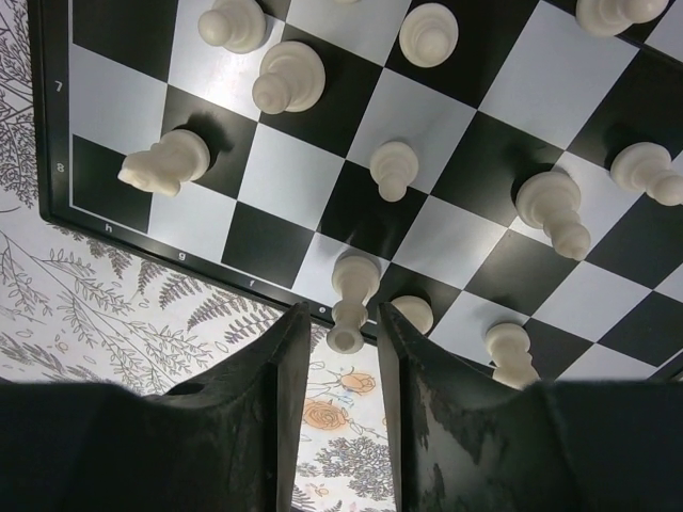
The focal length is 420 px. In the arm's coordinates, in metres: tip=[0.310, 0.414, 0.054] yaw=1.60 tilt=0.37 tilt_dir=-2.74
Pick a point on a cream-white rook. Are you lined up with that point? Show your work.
Cream-white rook: pixel (356, 274)
Spot straight below the gripper: (340, 314)
Error right in the picture ≈ 0.003 m
Error up in the picture ≈ 0.007 m
Picture right, in the arm's axes = (cos(yaw), sin(yaw)) = (cos(1.60), sin(1.60)) = (-0.029, 1.000)
Picture up, in the arm's axes = (-sin(yaw), cos(yaw)) = (-1.000, -0.029)
Move = error right × picture right + error up × picture up = 0.003 × (-0.029, 1.000) + 0.007 × (-1.000, -0.029) = (-0.007, 0.003) m
Goal = tip + move = (0.310, 0.414) + (-0.007, 0.003) = (0.303, 0.417) m
Length of the move = √((-0.007)² + 0.003²) = 0.008 m
Lined up (within 0.02 m)? 0.008 < 0.02, so yes
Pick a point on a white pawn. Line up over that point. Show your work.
White pawn: pixel (549, 200)
Spot straight below the gripper: (340, 314)
Error right in the picture ≈ 0.064 m
Error up in the picture ≈ 0.042 m
Picture right, in the arm's axes = (cos(yaw), sin(yaw)) = (cos(1.60), sin(1.60)) = (-0.029, 1.000)
Picture up, in the arm's axes = (-sin(yaw), cos(yaw)) = (-1.000, -0.029)
Move = error right × picture right + error up × picture up = 0.064 × (-0.029, 1.000) + 0.042 × (-1.000, -0.029) = (-0.044, 0.063) m
Goal = tip + move = (0.310, 0.414) + (-0.044, 0.063) = (0.266, 0.477) m
Length of the move = √((-0.044)² + 0.063²) = 0.077 m
Lined up before moving (within 0.02 m)? 0.077 ≥ 0.02, so no
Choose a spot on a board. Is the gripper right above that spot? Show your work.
Board: pixel (531, 96)
Spot straight below the gripper: (340, 314)
Error right in the picture ≈ 0.056 m
Error up in the picture ≈ 0.071 m
Picture right, in the arm's axes = (cos(yaw), sin(yaw)) = (cos(1.60), sin(1.60)) = (-0.029, 1.000)
Picture up, in the arm's axes = (-sin(yaw), cos(yaw)) = (-1.000, -0.029)
Move = error right × picture right + error up × picture up = 0.056 × (-0.029, 1.000) + 0.071 × (-1.000, -0.029) = (-0.073, 0.054) m
Goal = tip + move = (0.310, 0.414) + (-0.073, 0.054) = (0.237, 0.468) m
Length of the move = √((-0.073)² + 0.054²) = 0.091 m
Lined up (within 0.02 m)? 0.091 ≥ 0.02, so no
